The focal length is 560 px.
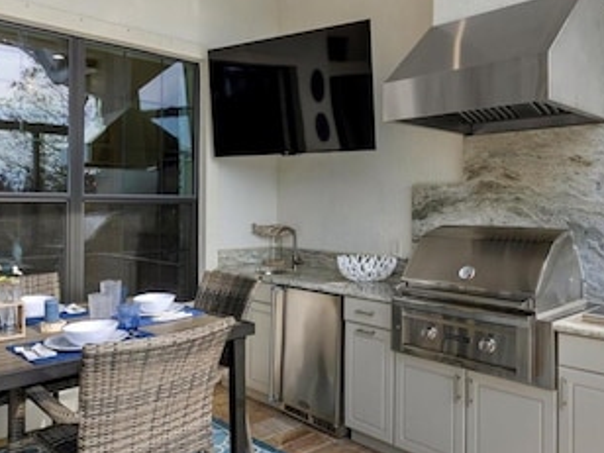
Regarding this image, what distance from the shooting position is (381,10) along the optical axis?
3.91m

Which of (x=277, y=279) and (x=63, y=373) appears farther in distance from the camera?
(x=277, y=279)

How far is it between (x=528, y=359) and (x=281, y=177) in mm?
2778

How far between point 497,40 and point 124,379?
212 cm

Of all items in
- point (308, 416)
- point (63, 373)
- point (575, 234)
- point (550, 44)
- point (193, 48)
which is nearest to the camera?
point (63, 373)

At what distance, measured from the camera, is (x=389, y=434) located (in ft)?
9.62

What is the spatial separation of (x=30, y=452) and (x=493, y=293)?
8.49 feet

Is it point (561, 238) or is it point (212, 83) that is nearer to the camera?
point (561, 238)

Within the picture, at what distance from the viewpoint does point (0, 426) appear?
3.26m

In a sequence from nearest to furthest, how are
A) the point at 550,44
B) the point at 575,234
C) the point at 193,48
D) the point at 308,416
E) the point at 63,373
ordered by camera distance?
the point at 63,373 < the point at 550,44 < the point at 575,234 < the point at 308,416 < the point at 193,48

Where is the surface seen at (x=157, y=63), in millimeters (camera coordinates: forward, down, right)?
(4111, -1153, -1003)

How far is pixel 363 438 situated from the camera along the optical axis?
10.3 feet

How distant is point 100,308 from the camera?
2438 millimetres

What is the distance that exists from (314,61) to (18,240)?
82.3 inches

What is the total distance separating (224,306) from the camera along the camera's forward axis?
2.91m

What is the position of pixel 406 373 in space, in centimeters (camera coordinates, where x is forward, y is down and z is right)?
(285, 75, 55)

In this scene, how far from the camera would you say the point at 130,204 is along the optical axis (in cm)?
400

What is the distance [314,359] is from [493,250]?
1.29 metres

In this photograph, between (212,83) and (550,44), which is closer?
(550,44)

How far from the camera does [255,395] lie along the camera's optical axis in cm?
394

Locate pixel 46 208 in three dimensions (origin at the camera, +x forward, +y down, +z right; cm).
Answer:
(360, -11, -155)

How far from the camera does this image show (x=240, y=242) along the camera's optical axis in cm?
449

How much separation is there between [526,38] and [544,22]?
0.37ft
